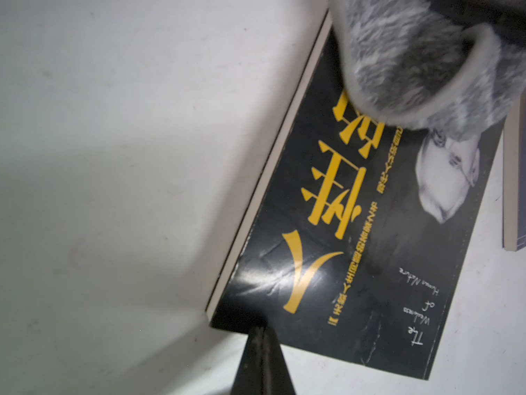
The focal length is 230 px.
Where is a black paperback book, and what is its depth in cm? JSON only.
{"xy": [345, 261], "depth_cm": 11.0}
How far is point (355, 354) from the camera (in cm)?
11.7
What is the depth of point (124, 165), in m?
0.081
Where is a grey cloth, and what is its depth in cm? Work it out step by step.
Position in the image: (430, 74)
Edge pixels: (339, 45), (522, 89)
Apparent size = sqrt((522 - 339)^2 + (89 - 45)^2) = 188 px
Actual size ≈ 8.1 cm
Distance = focal length * actual size / apparent size = 230 * 8.1 / 188 = 9.9 cm
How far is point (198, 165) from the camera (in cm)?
9.1
